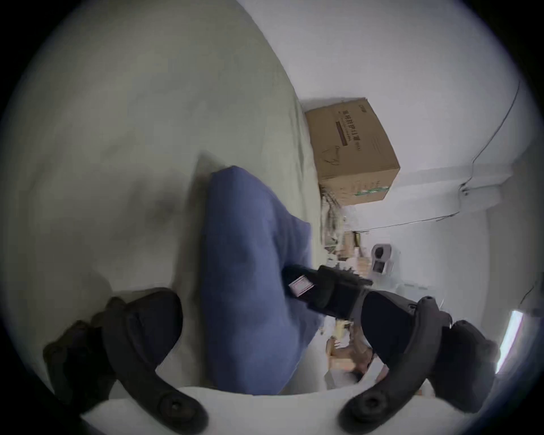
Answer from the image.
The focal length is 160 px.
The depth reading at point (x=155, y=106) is 7.1 centimetres.
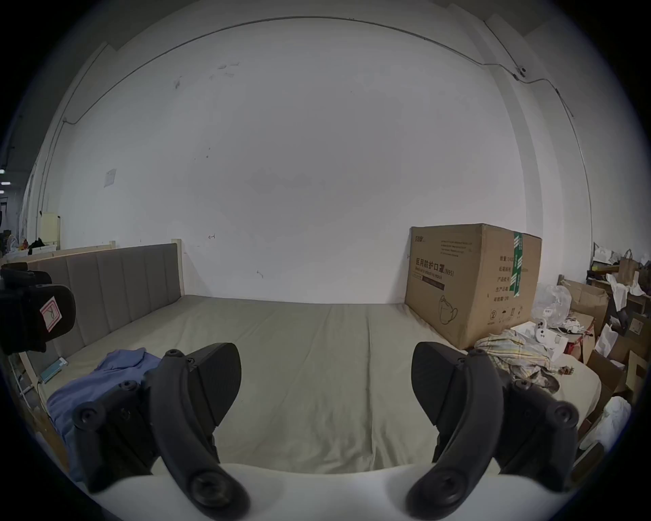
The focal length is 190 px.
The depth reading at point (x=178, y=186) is 101.1 centimetres.
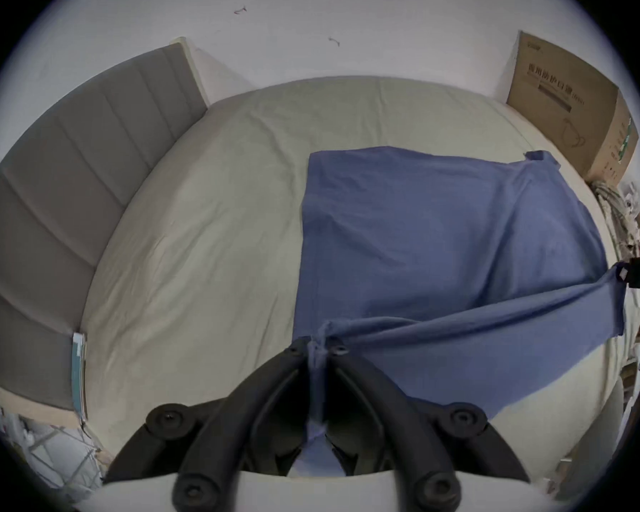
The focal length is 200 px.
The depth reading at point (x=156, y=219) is 28.0 centimetres.
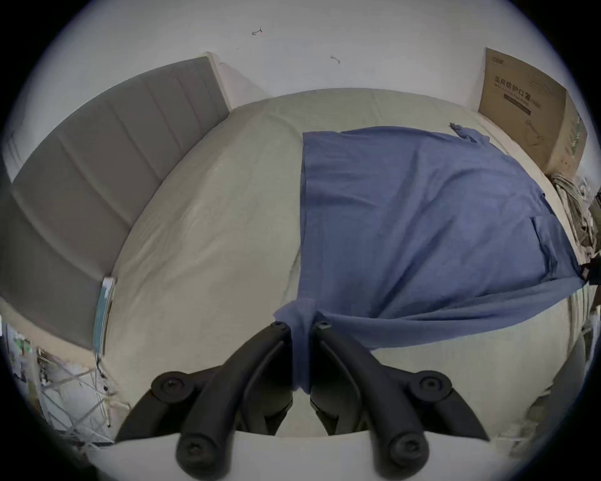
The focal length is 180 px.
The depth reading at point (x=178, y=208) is 29.3 centimetres.
